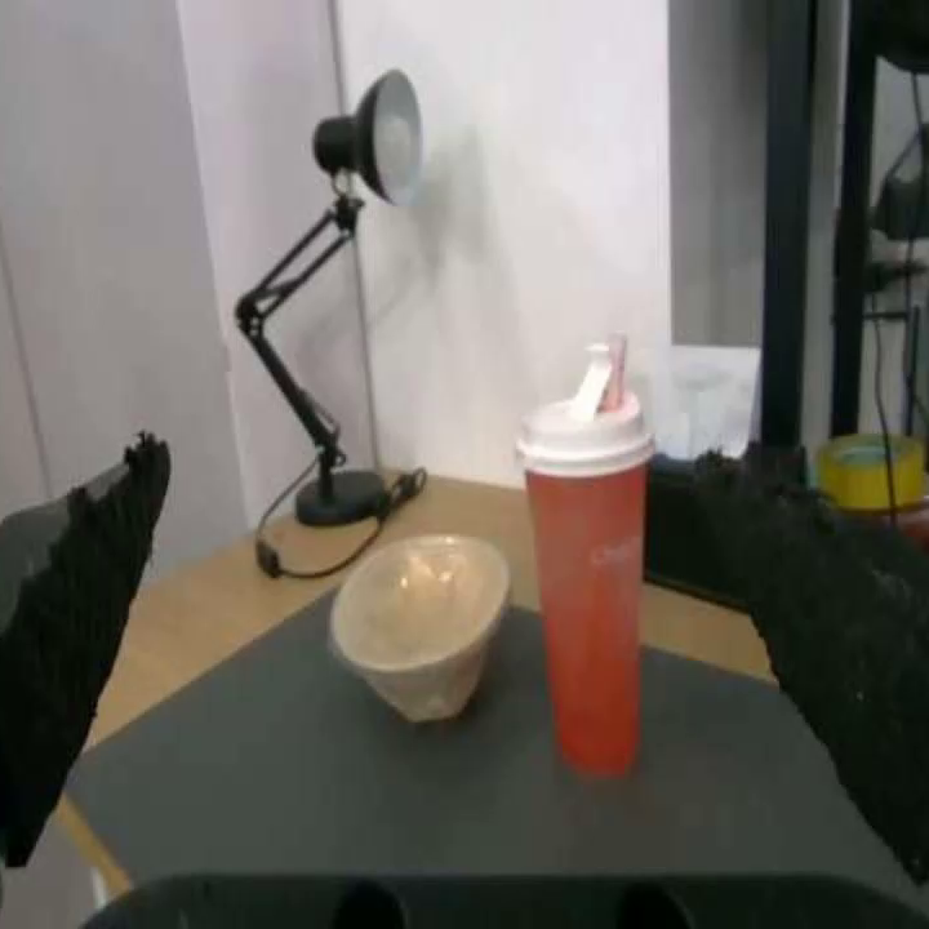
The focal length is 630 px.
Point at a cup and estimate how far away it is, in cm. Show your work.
Position in the image: (591, 607)
Edges: (536, 568), (642, 554)
Size in pixels = √((642 − 536)² + (568 − 554)²) = 107 px
True size ≈ 6.7 cm
Distance = focal length × true size / size in pixels = 630 × 6.7 / 107 = 39.4 cm
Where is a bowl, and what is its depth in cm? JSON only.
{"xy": [421, 627], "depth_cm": 59.1}
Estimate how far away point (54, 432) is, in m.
1.136
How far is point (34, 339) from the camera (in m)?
1.101
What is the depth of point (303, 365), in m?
1.234
